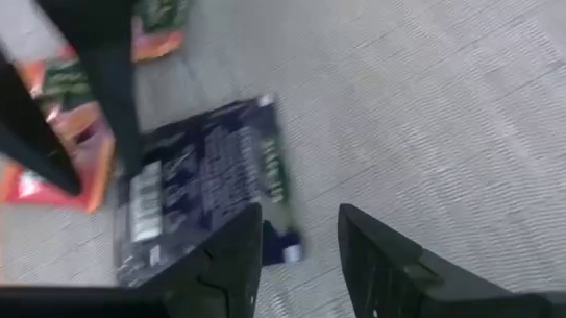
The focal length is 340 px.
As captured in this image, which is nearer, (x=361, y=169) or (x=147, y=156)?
(x=361, y=169)

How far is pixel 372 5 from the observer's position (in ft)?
0.450

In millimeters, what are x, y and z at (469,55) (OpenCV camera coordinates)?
(65, -36, 121)

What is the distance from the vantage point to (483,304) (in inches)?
1.73

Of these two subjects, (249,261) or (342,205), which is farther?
(342,205)

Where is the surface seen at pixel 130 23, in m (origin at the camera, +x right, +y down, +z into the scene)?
(-0.049, -0.043, 0.108)

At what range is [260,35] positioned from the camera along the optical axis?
148 mm

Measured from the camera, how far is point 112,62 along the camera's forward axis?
0.109 metres

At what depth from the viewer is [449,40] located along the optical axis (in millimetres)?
125

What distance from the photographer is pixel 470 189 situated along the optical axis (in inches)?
4.32

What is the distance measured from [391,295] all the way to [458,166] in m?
0.061

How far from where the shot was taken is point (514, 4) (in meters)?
0.122

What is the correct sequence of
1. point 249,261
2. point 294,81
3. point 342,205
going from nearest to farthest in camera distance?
point 249,261, point 342,205, point 294,81

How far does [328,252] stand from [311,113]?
2.07 inches

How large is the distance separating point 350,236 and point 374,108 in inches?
2.13

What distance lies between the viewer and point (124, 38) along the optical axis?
4.20 inches

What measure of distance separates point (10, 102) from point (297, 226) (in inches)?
4.15

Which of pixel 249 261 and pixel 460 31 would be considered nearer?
pixel 249 261

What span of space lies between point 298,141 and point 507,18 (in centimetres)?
8.4

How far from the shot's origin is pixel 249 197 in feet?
0.420

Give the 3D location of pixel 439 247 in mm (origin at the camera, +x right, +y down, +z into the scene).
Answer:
(49, 28, 108)

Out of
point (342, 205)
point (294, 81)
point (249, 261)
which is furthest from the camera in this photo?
point (294, 81)

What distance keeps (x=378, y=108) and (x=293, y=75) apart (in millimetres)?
37
